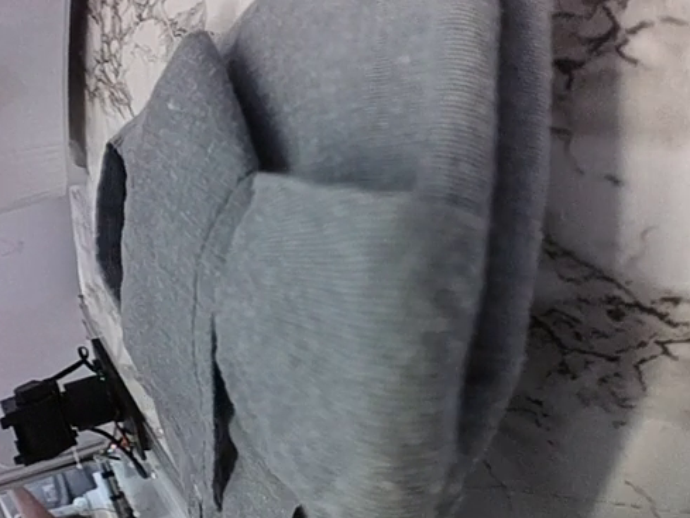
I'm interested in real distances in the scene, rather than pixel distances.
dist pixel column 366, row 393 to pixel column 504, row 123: 5 centimetres
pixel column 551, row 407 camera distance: 9 centimetres
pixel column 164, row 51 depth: 22 centimetres
